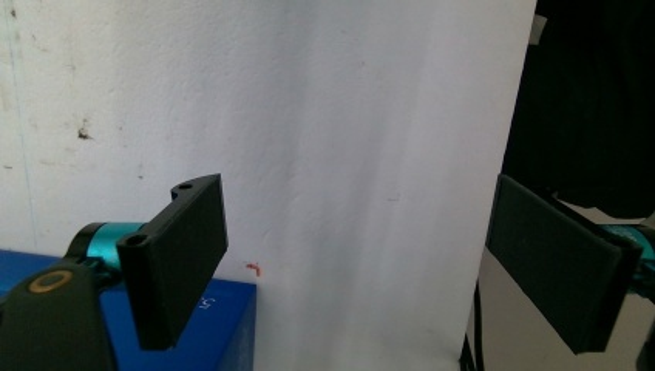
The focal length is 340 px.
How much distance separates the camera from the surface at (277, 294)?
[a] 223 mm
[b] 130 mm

a

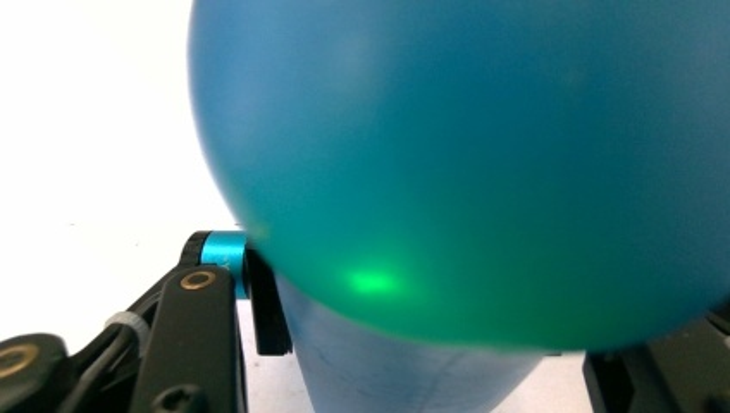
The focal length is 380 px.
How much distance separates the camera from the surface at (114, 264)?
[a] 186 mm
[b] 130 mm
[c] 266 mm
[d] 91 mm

a

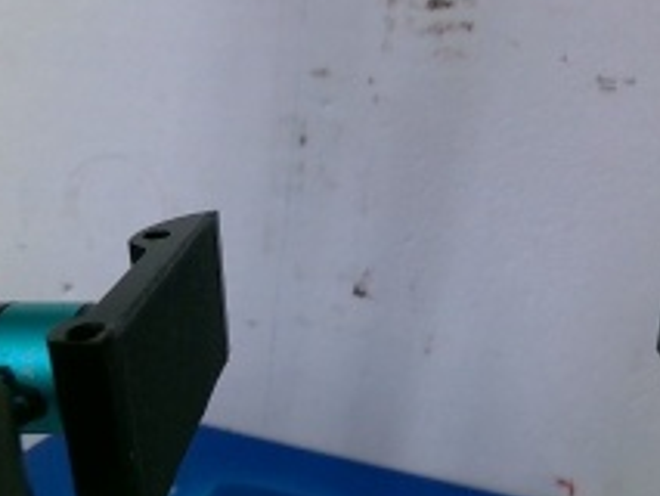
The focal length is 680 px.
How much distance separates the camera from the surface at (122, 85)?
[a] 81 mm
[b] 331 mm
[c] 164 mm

b

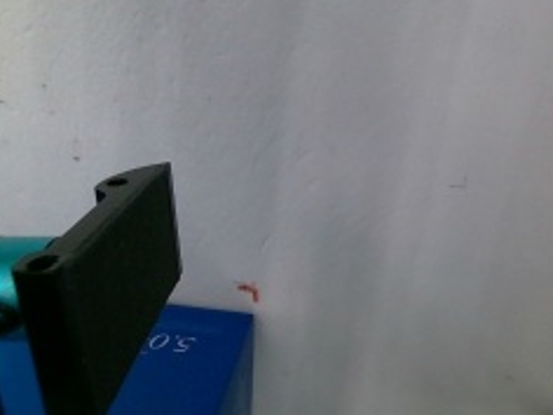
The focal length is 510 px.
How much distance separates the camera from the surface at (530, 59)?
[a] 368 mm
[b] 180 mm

b

